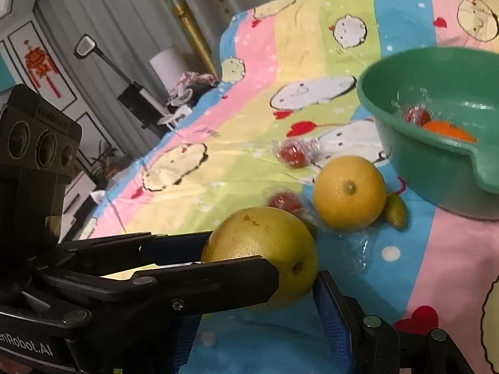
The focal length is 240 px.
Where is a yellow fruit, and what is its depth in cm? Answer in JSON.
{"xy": [269, 232], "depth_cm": 10.4}
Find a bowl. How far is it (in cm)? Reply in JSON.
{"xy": [403, 80], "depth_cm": 19.6}
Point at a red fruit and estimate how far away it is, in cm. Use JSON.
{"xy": [286, 201], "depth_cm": 19.1}
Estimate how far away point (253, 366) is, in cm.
12.5
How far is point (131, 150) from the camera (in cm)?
205.6
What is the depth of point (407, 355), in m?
0.060
